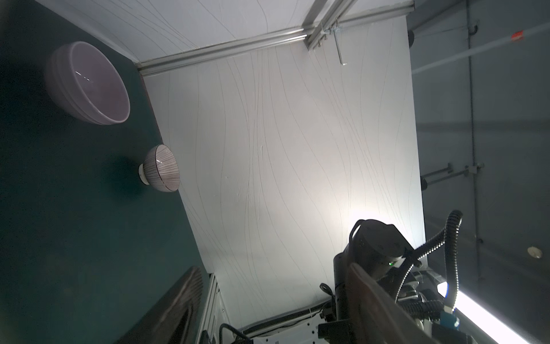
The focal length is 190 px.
Query: Where along the depth axis is the lilac bowl seen at (89, 83), counting from the camera?
(A) 0.317 metres
(B) 0.479 metres
Result: (A) 0.317 metres
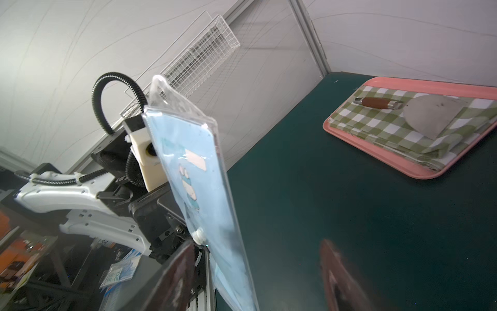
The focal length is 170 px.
Query: Where along the depth axis is the pink tray seen at (392, 160), counting from the camera?
(A) 0.662 metres
(B) 0.210 metres
(C) 1.174 metres
(D) 0.373 metres
Result: (D) 0.373 metres
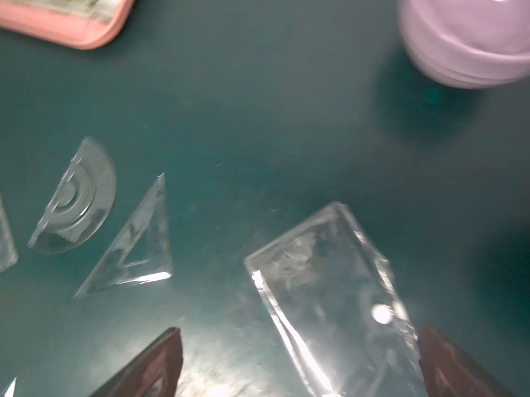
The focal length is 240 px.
Query: Where along the depth axis is the white snap seen at (381, 314), counting from the camera?
(A) 0.045 metres
(B) 0.186 metres
(C) 0.022 metres
(D) 0.091 metres
Result: (B) 0.186 metres
